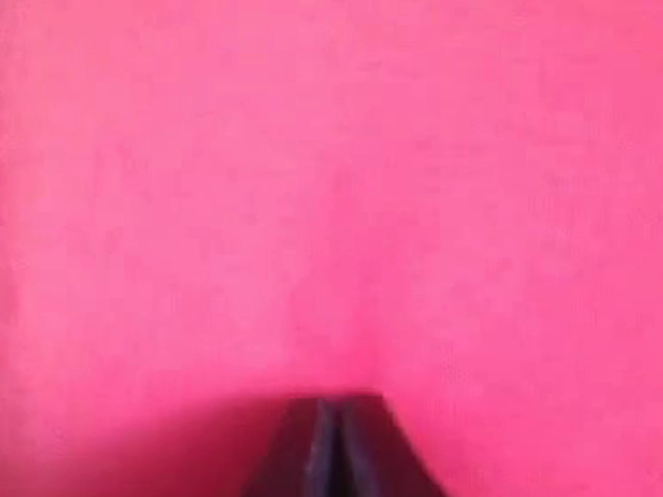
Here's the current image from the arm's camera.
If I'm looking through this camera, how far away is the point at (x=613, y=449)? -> 11.4 centimeters
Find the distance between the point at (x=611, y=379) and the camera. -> 11.4 centimeters
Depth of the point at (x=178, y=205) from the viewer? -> 11.7 centimeters
